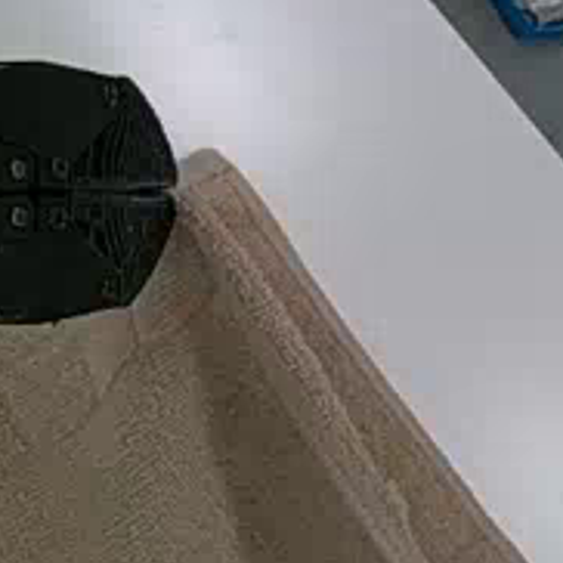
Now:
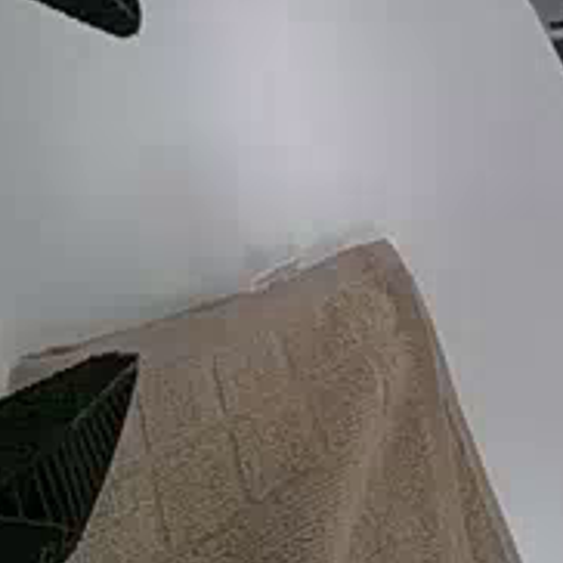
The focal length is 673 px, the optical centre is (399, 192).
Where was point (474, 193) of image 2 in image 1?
[295, 69]
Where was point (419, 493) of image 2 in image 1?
[282, 340]
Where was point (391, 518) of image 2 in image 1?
[258, 365]
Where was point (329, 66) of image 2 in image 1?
out of view
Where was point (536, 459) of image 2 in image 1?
[399, 290]
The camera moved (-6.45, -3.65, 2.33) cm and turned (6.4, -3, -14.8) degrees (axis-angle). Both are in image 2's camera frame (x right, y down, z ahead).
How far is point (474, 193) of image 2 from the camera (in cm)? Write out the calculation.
Same point in image 1: (295, 69)
Lens distortion: small
Without the rotation = (295, 69) rotated by (-6.4, 3, 14.8) degrees = (356, 128)
Parallax in x = 356 - 474 = -118 px
Pixels from centre = 356 - 399 = -43 px
Depth = (focal length * move right - pixels from centre * move ahead) / parallax = (673 * (-6.45) - (-43) * 2.33) / (-118) = (-4340.85 - (-100.19)) / (-118) = -4240.66 / (-118) = 35.9 cm
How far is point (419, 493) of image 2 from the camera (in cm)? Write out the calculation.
Same point in image 1: (282, 340)
Lens distortion: small
Without the rotation = (282, 340) rotated by (-6.4, 3, 14.8) degrees = (271, 387)
Parallax in x = 271 - 419 = -148 px
Pixels from centre = 271 - 399 = -128 px
Depth = (focal length * move right - pixels from centre * move ahead) / parallax = (673 * (-6.45) - (-128) * 2.33) / (-148) = (-4340.85 - (-298.24)) / (-148) = -4042.61 / (-148) = 27.3 cm
